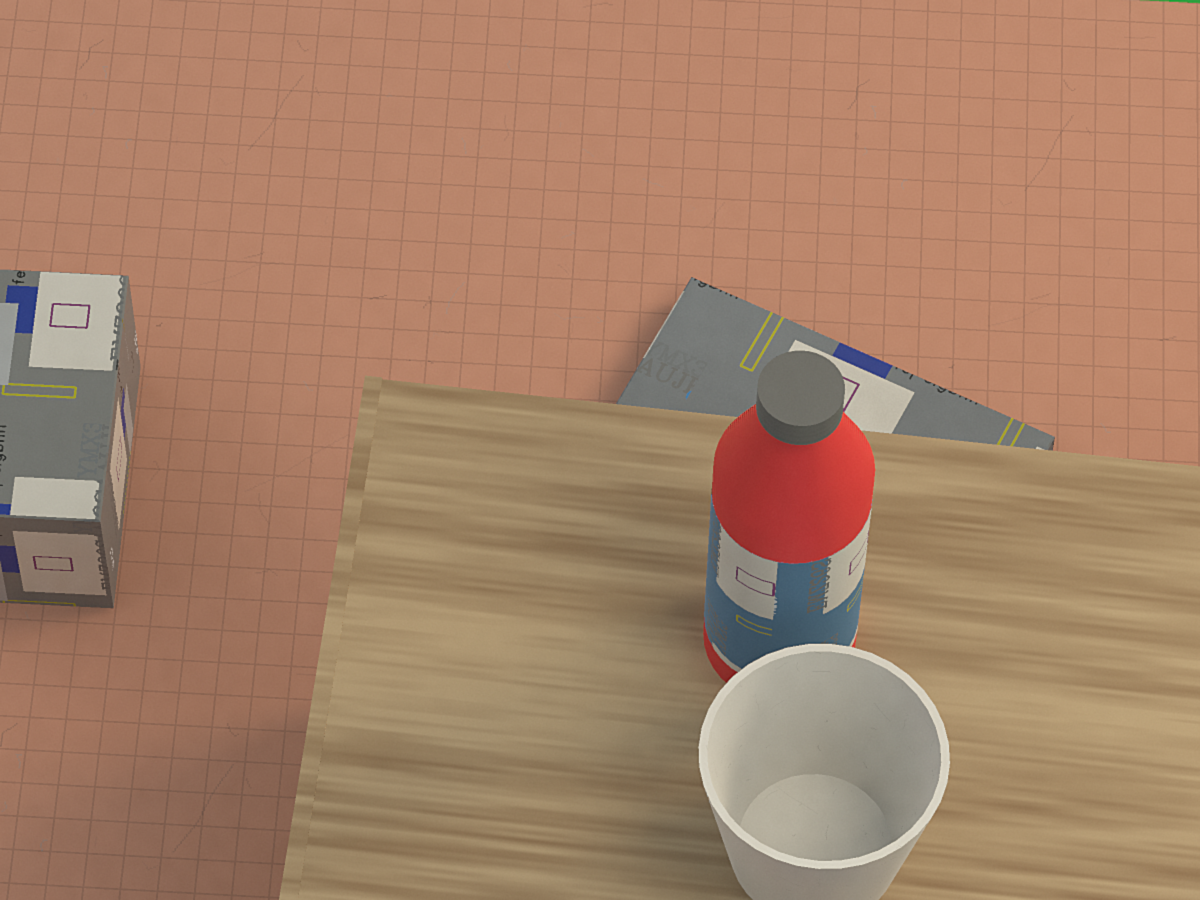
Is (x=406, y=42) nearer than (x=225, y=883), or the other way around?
(x=225, y=883)

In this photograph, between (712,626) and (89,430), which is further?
(89,430)

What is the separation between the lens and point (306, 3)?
7.714 feet

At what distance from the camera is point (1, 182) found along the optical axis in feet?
7.55

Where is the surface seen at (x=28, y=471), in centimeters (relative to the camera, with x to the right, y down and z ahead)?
(-24.0, 0.9, 213.6)

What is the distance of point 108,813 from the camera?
214.3 cm

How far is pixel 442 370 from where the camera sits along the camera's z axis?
2.25 meters

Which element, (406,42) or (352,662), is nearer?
(352,662)

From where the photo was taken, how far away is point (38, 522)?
2128 millimetres

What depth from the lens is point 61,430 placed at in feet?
7.04

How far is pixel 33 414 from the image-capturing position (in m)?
2.15

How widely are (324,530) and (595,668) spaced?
35.1cm

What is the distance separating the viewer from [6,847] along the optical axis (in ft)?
7.00

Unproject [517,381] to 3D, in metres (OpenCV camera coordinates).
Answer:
(-0.036, -0.030, 2.251)

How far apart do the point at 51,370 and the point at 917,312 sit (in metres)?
0.39

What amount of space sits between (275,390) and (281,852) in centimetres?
22.5

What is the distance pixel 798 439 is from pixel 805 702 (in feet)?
0.43
